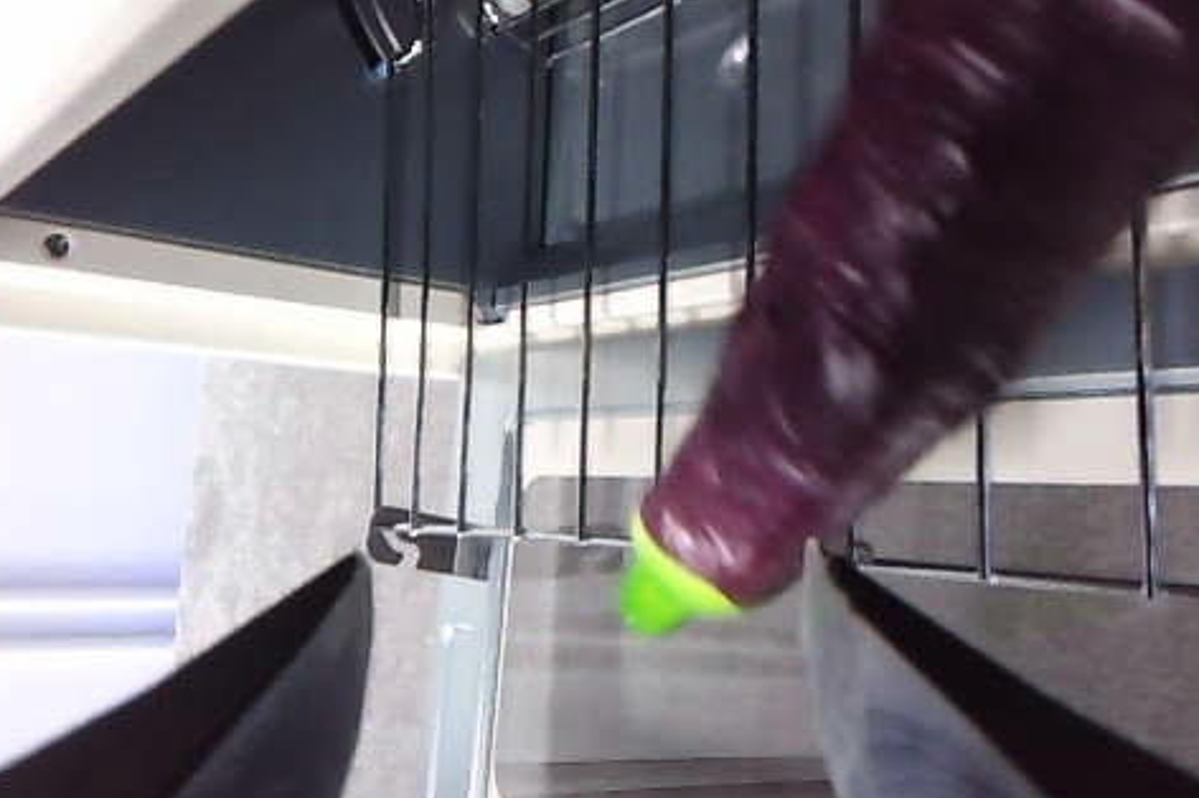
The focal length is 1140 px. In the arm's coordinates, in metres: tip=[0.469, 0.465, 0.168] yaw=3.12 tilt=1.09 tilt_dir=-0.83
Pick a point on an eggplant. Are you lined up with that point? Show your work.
Eggplant: pixel (986, 184)
Spot straight below the gripper: (1180, 653)
Error right in the image: about 0.040 m (measured in the arm's xy plane; from this camera angle, the point appears left of the landing spot)
Error up in the image: about 0.044 m
Image right, in the arm's axes = (cos(yaw), sin(yaw)) = (cos(3.12), sin(3.12)) = (-1.000, 0.022)
Image up, in the arm's axes = (-sin(yaw), cos(yaw)) = (-0.022, -1.000)
Move = error right * image right + error up * image up = 0.040 * (-1.000, 0.022) + 0.044 * (-0.022, -1.000) = (-0.041, -0.043) m
Goal = tip + move = (0.469, 0.465) + (-0.041, -0.043) = (0.428, 0.422) m
Length of the move = sqrt((-0.041)^2 + (-0.043)^2) = 0.059 m
Lined up (within 0.02 m)? 0.059 >= 0.02, so no
